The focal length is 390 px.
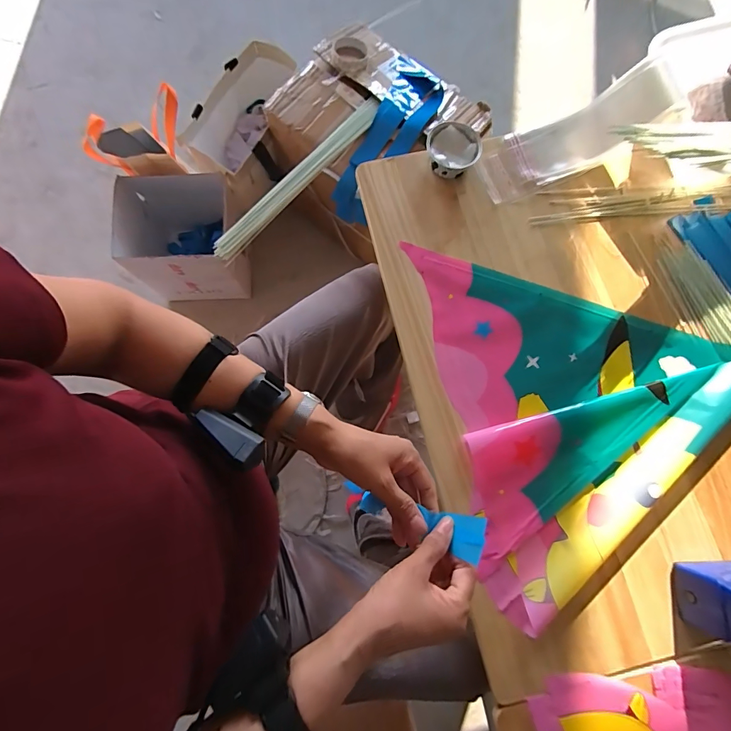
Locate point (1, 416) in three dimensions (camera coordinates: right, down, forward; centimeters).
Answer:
(-17.5, 2.5, 18.8)

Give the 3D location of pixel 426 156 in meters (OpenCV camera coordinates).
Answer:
(0.097, -0.334, 0.623)

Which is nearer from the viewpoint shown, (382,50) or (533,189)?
(533,189)

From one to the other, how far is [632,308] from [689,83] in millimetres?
440

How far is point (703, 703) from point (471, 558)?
0.428 m

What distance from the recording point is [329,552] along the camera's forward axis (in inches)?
22.84

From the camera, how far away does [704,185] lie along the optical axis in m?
0.631

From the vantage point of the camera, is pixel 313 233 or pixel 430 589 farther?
pixel 313 233

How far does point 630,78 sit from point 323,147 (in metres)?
0.539

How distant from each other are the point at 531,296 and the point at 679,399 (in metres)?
0.253

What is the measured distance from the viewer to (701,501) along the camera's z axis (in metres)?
0.540

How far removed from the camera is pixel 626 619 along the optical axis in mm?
510

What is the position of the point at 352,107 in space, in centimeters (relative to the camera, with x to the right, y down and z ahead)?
(-2.9, -57.8, 87.7)

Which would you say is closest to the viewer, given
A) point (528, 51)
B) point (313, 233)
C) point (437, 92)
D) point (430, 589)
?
point (430, 589)

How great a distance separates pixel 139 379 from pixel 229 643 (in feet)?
0.844

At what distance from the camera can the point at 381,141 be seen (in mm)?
851

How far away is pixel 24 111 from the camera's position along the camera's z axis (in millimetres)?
1300

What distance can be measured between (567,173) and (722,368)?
0.372m

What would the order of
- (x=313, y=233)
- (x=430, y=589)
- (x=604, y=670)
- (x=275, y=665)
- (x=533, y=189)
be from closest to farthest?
(x=275, y=665) < (x=430, y=589) < (x=604, y=670) < (x=533, y=189) < (x=313, y=233)

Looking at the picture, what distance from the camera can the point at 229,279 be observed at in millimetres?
1007

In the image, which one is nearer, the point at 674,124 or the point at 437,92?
the point at 674,124

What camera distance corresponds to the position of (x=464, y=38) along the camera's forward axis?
140.9cm

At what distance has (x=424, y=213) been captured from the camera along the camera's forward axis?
0.614 m
